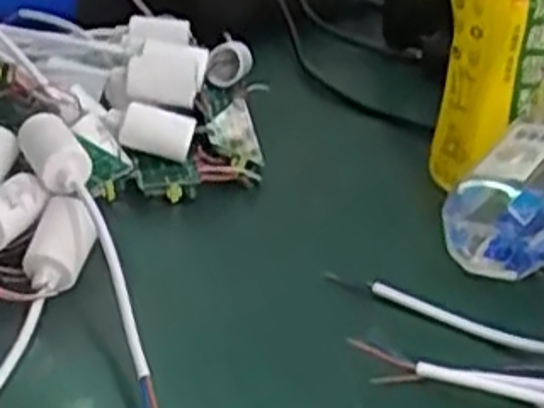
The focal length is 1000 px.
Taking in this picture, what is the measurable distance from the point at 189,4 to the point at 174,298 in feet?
1.20

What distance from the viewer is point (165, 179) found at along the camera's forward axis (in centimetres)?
58.5

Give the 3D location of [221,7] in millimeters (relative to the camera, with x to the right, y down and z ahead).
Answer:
(-44, -172, 868)

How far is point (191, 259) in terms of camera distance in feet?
1.76

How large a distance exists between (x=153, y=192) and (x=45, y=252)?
0.11m

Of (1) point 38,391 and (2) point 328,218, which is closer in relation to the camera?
(1) point 38,391

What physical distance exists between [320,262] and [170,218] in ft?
0.33

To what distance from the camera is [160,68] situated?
0.59 meters

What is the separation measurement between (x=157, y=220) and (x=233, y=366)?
0.15m

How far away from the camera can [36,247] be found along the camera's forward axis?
485 mm

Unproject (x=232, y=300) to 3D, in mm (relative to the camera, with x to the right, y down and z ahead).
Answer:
(-20, 48, 503)

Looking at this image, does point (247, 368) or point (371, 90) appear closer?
point (247, 368)

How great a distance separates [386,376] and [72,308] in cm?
15.3

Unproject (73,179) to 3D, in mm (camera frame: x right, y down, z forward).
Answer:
(-101, -13, 503)

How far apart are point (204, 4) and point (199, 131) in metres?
0.26

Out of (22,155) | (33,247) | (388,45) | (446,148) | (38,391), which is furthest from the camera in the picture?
(388,45)

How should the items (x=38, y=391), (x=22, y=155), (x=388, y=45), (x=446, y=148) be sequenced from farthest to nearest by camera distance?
(x=388, y=45), (x=446, y=148), (x=22, y=155), (x=38, y=391)

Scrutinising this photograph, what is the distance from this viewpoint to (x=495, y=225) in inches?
20.79

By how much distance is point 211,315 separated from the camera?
0.49 meters

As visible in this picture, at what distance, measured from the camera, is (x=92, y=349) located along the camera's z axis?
1.471ft

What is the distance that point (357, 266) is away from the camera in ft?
1.72

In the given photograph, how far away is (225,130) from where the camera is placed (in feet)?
2.04

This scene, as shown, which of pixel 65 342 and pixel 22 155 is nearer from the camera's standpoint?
pixel 65 342
